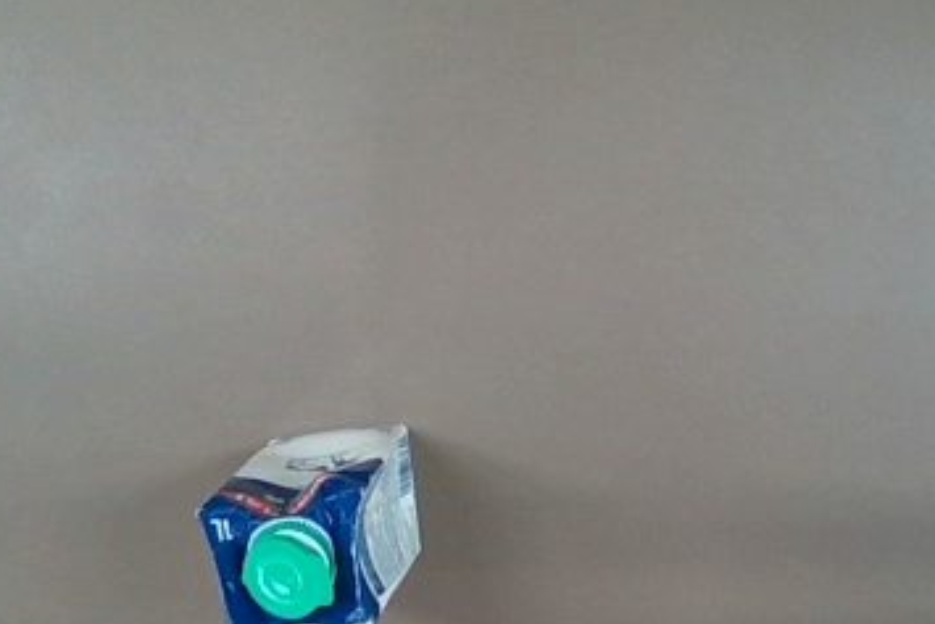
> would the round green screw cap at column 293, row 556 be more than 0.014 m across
yes
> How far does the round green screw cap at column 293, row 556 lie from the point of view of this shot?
36.4 cm
